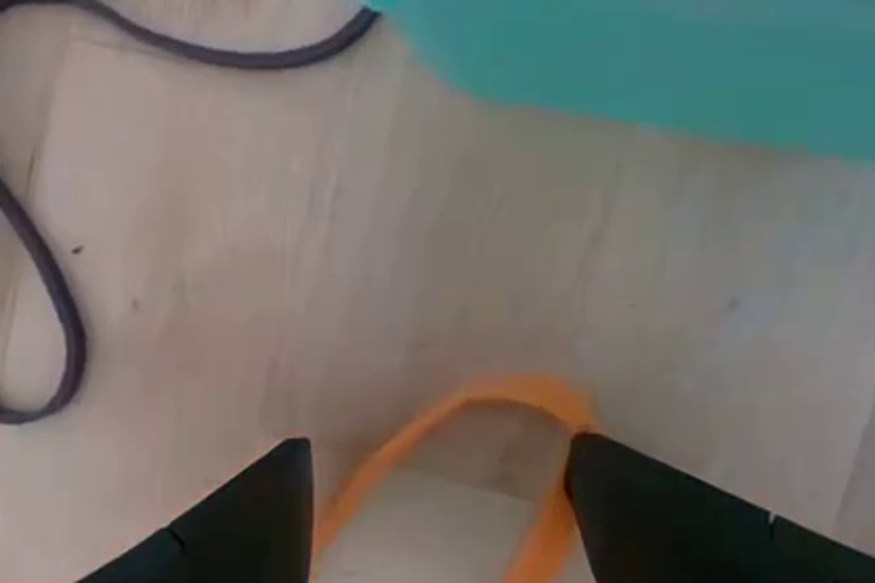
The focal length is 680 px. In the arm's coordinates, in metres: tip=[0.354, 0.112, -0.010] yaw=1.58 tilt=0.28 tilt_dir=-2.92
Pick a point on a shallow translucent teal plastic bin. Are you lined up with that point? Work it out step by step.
Shallow translucent teal plastic bin: at (863, 57)
Where the gripper would land: (439, 456)
Offset right in the image ≈ 0.059 m
Offset up in the image ≈ 0.059 m
Image right, in the arm's axes = (cos(yaw), sin(yaw)) = (cos(1.58), sin(1.58)) = (-0.009, 1.000)
Image up, in the arm's axes = (-sin(yaw), cos(yaw)) = (-1.000, -0.009)
Move = offset right * image right + offset up * image up = 0.059 * (-0.009, 1.000) + 0.059 * (-1.000, -0.009) = (-0.060, 0.058) m
Target = tip + move = (0.354, 0.112) + (-0.060, 0.058) = (0.294, 0.170) m
Length of the move = sqrt((-0.060)^2 + 0.058^2) = 0.083 m
Lined up (within 0.02 m)? 0.083 >= 0.02, so no
